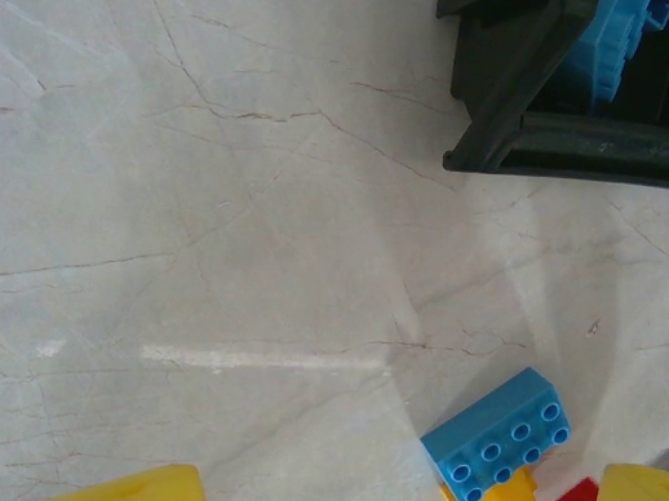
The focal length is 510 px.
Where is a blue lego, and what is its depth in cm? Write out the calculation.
Location: (477, 449)
Endpoints: (442, 474), (558, 398)
Size in the image = √((558 - 442)² + (474 - 398)²) = 139 px
Actual size ≈ 6.2 cm
Depth = focal length × actual size / size in the image = 510 × 6.2 / 139 = 22.7 cm
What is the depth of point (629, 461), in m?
0.290
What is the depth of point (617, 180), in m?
0.188
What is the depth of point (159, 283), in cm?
17.6
